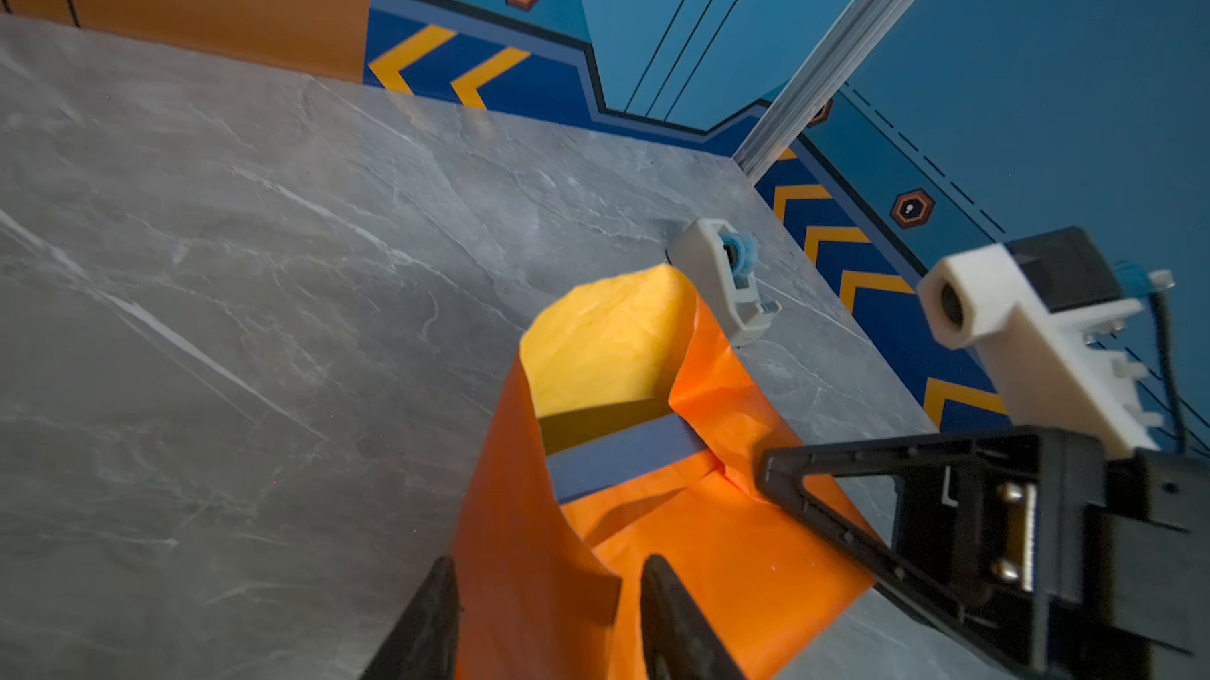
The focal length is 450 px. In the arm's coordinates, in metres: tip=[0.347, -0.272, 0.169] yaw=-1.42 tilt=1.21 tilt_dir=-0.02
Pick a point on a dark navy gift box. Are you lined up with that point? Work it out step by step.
Dark navy gift box: pixel (620, 455)
Spot straight below the gripper: (404, 667)
Gap right in the picture ≈ 0.040 m
Gap up in the picture ≈ 0.046 m
Picture right, in the arm's axes = (cos(yaw), sin(yaw)) = (cos(-1.42), sin(-1.42)) = (0.150, -0.989)
Picture up, in the arm's axes = (-sin(yaw), cos(yaw)) = (0.989, 0.150)
Move = gap right · picture right + gap up · picture up = 0.040 · (0.150, -0.989) + 0.046 · (0.989, 0.150) = (0.051, -0.033) m
Target = tip + move = (0.347, -0.272) + (0.051, -0.033) = (0.398, -0.305) m
Distance to move = √(0.051² + (-0.033)²) = 0.061 m
Lined up (within 0.02 m)? 0.061 ≥ 0.02, so no
